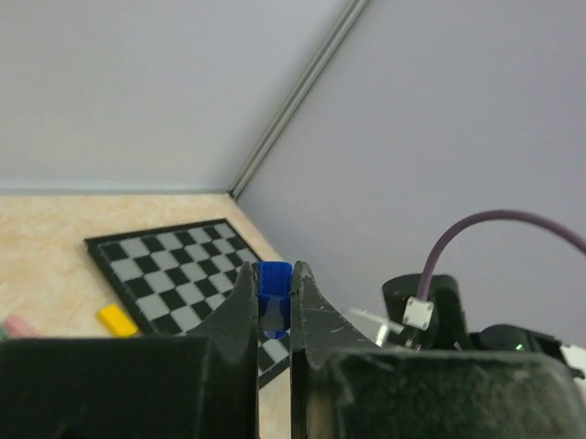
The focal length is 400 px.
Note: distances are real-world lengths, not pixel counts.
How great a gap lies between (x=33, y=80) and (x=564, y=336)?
88.5 centimetres

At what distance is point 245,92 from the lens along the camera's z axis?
79.4cm

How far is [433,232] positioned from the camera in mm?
764

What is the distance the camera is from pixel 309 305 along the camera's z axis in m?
0.100

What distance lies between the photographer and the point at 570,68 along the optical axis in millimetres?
643

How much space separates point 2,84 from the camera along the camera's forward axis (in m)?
0.481

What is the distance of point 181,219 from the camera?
0.772 meters

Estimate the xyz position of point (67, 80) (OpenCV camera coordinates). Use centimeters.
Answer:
(-31.2, -19.2, 53.2)

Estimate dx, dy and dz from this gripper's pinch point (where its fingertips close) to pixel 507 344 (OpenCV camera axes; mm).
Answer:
(202, 95, 218)

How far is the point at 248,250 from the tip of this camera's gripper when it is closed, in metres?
0.645

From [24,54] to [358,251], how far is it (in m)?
0.661

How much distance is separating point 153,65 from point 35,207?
0.924 ft

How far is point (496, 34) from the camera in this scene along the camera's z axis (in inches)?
27.35

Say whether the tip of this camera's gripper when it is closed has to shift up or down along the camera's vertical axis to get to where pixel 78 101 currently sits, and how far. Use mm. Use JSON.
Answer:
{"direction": "up", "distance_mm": 193}

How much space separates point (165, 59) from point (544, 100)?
62.1 cm

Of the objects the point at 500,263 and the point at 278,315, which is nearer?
the point at 278,315

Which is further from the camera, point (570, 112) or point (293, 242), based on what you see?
point (293, 242)

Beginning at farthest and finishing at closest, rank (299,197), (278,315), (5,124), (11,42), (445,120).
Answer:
(299,197), (445,120), (5,124), (11,42), (278,315)

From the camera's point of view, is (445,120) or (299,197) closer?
(445,120)

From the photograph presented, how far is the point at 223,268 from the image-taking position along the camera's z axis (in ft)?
2.290

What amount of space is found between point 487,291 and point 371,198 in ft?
0.911

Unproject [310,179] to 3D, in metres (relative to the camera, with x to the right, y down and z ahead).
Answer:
(0.039, -0.090, 0.903)

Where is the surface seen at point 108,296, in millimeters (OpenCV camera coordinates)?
(-256, 107, 537)

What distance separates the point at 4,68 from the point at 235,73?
37.7 cm

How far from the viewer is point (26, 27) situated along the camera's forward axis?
1.496 ft

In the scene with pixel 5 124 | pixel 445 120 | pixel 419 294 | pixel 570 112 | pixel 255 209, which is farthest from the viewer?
pixel 255 209

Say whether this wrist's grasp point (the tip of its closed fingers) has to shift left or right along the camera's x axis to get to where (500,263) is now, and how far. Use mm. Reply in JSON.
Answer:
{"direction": "right", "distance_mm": 369}
